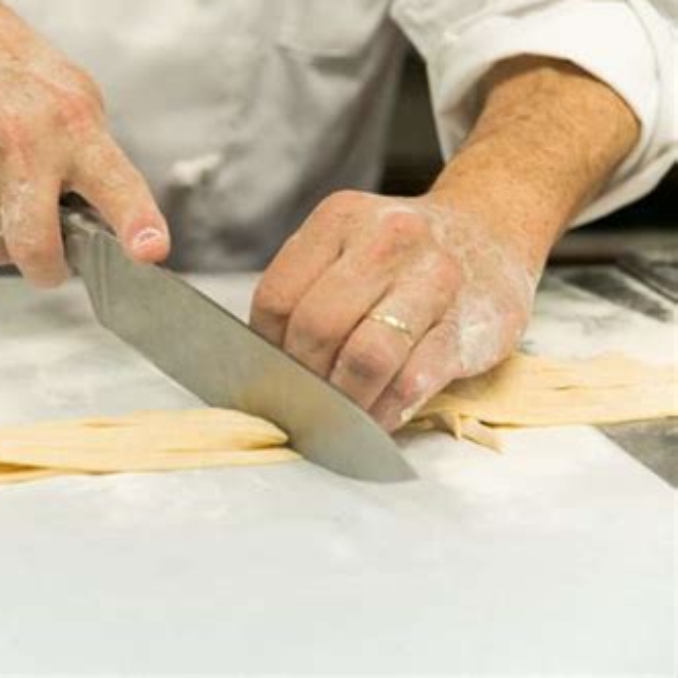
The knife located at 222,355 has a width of 38mm.
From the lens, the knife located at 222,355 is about 963mm away.
